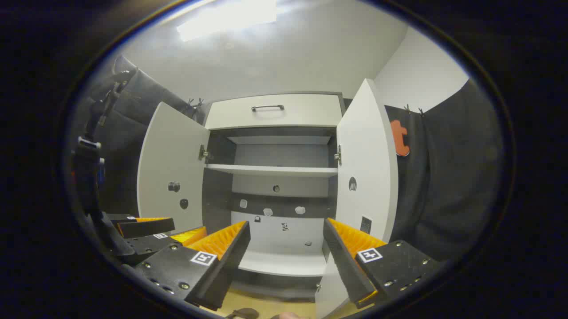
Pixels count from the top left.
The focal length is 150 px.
Subtracting the depth of the point at <175, 226> from that of the point at <315, 83> gives 1.608 metres.
The z-distance from the camera to the point at <395, 171> is 0.145 metres.
From the viewpoint of this photo, the point at <341, 104> is 0.438 metres away.
The point at <395, 171> and the point at <199, 198> sit about 0.530 metres from each other.
Relative to the camera, the point at <261, 158> sits at a depth of 0.700 metres.
distance from the point at <341, 104> to the point at <261, 158> is roughly 0.462 metres
From the viewpoint of this photo, the point at <168, 149> is 0.283 metres away.
The photo places the point at <199, 198> at a depth of 0.416 metres.
